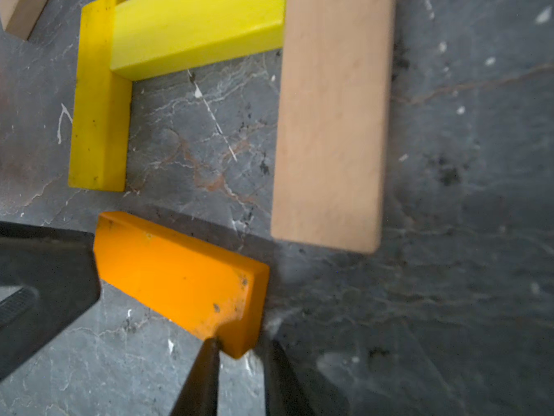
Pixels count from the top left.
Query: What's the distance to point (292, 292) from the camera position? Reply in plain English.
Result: Judging by eye, point (292, 292) is 9.8 cm from the camera.
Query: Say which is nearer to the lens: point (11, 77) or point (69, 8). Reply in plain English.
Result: For point (11, 77) versus point (69, 8), closer to the camera is point (69, 8).
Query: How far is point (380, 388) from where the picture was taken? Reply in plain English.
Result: The distance from the camera to point (380, 388) comes out to 8.8 cm.
